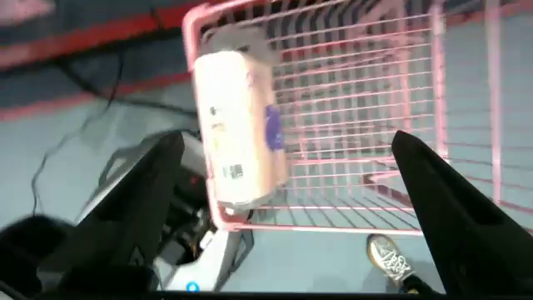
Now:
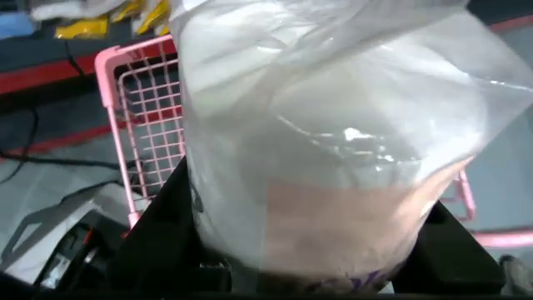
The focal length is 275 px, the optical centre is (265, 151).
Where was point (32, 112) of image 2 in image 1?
[118, 56]
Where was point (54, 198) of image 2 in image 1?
[135, 136]
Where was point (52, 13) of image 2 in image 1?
out of view
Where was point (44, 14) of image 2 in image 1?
out of view
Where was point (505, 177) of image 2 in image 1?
out of view
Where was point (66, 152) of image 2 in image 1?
[145, 95]
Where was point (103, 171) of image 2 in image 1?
[176, 117]
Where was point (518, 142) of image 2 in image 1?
out of view
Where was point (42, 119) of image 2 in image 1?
[126, 63]
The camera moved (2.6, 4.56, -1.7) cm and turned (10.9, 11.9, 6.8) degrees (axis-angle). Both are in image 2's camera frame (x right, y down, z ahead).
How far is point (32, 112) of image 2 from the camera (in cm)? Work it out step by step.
Match in image 1: (118, 56)
Lens distortion: small
With the camera's turn undone = (118, 56) rotated by (-10.9, -11.9, -6.8) degrees = (34, 125)
Disparity in y = 125 - 112 = 13 px
Pixels from centre = 125 - 151 = -26 px
Depth = (focal length * move down - pixels from centre * move ahead) / disparity = (275 * 4.56 - (-26) * (-1.7)) / 13 = (1254 - 44.2) / 13 = 1209.8 / 13 = 93.1 cm
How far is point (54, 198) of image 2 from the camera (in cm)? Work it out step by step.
Match in image 1: (135, 136)
Lens distortion: small
With the camera's turn undone = (135, 136) rotated by (-10.9, -11.9, -6.8) degrees = (56, 212)
Disparity in y = 212 - 198 = 14 px
Pixels from centre = 212 - 151 = 61 px
Depth = (focal length * move down - pixels from centre * move ahead) / disparity = (275 * 4.56 - 61 * (-1.7)) / 14 = (1254 - (-103.7)) / 14 = 1357.7 / 14 = 97.0 cm
